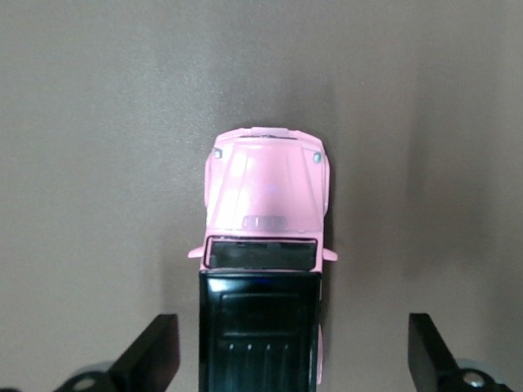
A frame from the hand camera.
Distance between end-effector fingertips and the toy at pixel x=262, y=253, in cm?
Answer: approx 4.1 centimeters
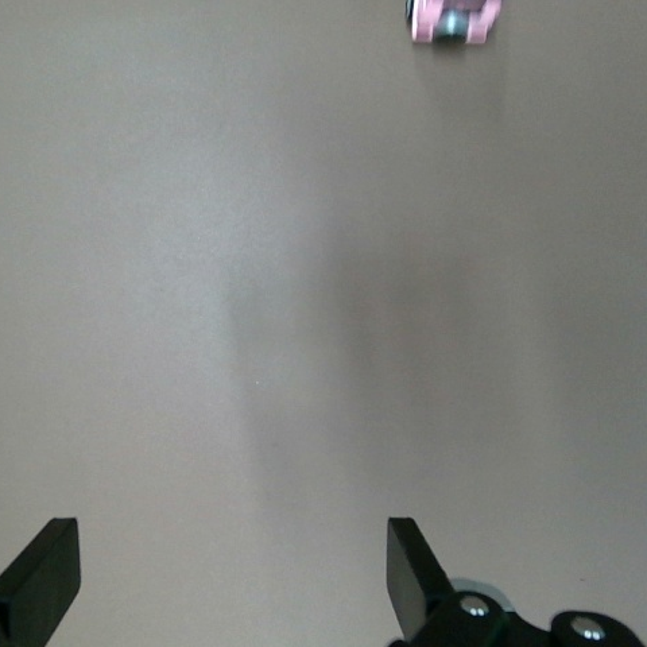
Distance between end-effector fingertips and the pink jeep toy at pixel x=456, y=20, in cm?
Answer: approx 35.5 centimeters
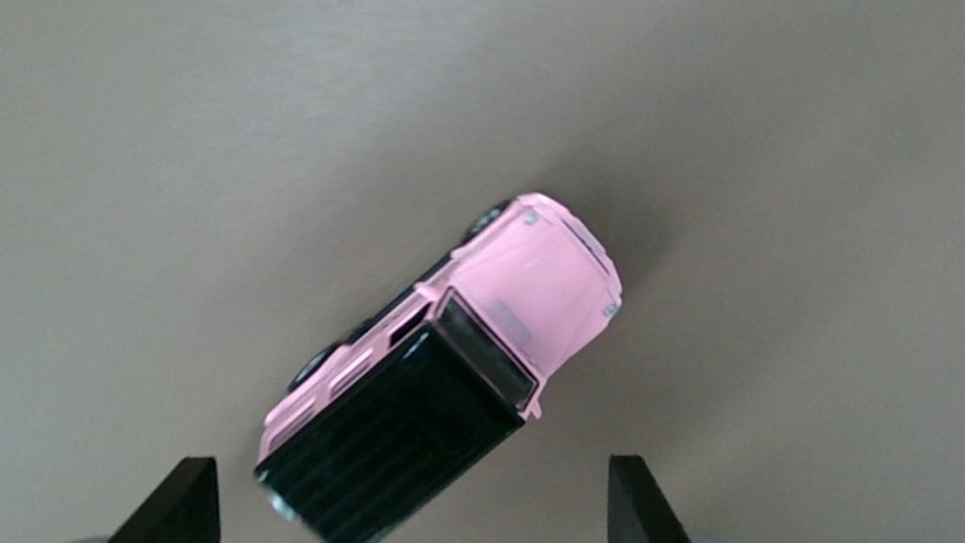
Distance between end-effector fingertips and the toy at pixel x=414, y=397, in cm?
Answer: approx 2.6 centimeters
